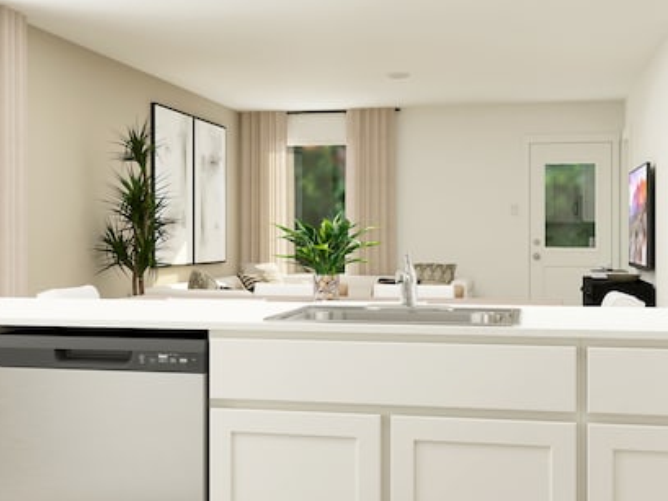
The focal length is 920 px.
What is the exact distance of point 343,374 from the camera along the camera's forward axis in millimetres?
2385

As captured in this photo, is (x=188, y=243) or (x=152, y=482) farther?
(x=188, y=243)

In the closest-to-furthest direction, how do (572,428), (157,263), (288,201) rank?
(572,428) → (157,263) → (288,201)

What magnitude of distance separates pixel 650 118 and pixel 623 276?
1251mm

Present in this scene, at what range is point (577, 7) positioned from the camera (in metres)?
5.57

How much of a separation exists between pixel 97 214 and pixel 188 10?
1.97 m

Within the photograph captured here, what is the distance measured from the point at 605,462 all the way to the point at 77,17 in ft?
14.7

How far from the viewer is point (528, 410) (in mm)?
2331

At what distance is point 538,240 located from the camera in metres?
9.94

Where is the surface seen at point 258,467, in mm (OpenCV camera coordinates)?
(-198, 571, 2422)

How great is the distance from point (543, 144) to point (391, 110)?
166cm

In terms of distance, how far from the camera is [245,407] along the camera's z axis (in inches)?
96.2

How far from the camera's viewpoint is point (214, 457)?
2.44 m

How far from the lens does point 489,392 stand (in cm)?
233

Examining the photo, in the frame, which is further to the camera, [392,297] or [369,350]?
[392,297]

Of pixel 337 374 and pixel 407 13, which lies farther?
pixel 407 13

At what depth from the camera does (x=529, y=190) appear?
32.7ft

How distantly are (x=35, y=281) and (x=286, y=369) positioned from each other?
156 inches

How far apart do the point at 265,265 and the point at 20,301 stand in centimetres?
674

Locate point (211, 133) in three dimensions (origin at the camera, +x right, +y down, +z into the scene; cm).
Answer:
(-126, -121, 940)

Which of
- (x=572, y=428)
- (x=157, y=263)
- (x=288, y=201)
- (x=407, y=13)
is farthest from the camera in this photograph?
(x=288, y=201)

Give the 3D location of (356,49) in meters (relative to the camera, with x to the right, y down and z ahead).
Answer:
(0.17, -1.48, 6.78)

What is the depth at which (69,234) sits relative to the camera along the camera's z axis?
6.36m
